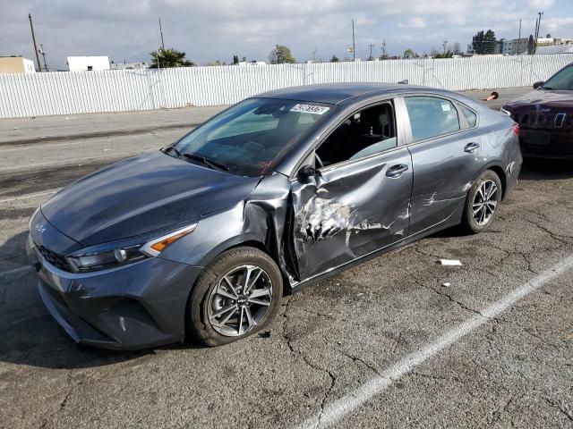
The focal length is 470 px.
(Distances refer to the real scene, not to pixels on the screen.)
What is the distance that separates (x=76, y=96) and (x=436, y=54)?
54.3m

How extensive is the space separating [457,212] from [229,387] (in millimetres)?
2942

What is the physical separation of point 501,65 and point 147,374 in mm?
37267

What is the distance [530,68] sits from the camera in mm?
35531

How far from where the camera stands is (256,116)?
4320mm

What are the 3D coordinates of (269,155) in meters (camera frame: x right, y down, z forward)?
(-0.13, -0.45, 3.58)

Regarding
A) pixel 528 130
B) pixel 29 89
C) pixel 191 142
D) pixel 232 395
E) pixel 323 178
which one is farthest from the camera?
pixel 29 89

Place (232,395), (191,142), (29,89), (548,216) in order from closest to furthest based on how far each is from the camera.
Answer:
(232,395), (191,142), (548,216), (29,89)

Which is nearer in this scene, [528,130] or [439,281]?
[439,281]

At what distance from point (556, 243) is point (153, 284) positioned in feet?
13.5

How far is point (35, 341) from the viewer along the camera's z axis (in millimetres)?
3266

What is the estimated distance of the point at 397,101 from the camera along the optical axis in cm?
415

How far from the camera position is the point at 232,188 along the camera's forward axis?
127 inches

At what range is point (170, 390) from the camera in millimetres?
2793

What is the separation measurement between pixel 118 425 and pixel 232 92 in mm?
25972

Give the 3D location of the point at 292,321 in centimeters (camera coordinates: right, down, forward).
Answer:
(4, 80, 350)

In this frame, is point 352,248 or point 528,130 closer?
point 352,248

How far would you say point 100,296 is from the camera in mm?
2703

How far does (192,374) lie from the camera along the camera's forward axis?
115 inches

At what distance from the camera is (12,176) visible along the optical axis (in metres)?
8.41

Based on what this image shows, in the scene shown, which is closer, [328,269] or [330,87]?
[328,269]

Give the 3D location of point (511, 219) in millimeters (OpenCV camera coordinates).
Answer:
(2672, 58, 5590)

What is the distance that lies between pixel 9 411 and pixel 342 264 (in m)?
2.38
